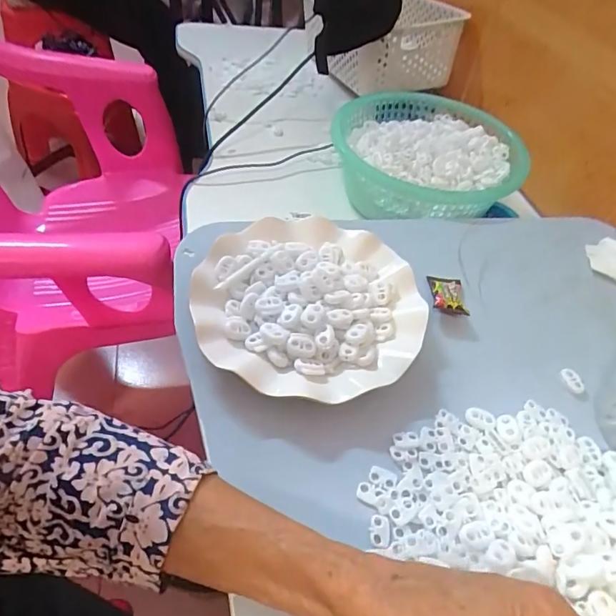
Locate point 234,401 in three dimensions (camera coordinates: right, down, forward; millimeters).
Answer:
(-52, 65, 330)

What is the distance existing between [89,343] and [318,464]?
59.8cm

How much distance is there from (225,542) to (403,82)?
83.2 centimetres

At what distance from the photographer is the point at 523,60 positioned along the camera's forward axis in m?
0.773

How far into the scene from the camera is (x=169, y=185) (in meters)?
1.087

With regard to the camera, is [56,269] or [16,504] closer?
[16,504]

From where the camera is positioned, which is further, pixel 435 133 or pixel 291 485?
pixel 435 133

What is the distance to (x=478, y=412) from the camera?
348 mm

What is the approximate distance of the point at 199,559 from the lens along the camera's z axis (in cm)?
23.8

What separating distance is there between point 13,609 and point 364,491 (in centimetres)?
30.0

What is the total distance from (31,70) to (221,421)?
848mm

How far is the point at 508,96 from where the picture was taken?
2.725ft

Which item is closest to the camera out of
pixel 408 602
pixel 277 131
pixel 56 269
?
pixel 408 602

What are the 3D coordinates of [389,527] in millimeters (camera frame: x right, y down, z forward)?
(50, 135, 291)

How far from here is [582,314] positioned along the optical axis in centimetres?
43.4

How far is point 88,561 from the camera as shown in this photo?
26.0 cm

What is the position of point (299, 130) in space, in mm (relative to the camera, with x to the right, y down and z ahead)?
(-13, -292, 776)

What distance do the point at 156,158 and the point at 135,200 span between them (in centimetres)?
11.5

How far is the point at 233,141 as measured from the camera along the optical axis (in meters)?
0.685

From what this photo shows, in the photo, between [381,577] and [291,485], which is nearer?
[381,577]

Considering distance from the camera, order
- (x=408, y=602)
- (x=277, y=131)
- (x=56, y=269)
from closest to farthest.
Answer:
(x=408, y=602) < (x=56, y=269) < (x=277, y=131)

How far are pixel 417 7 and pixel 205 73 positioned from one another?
0.449 m

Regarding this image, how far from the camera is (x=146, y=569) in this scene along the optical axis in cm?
24.9
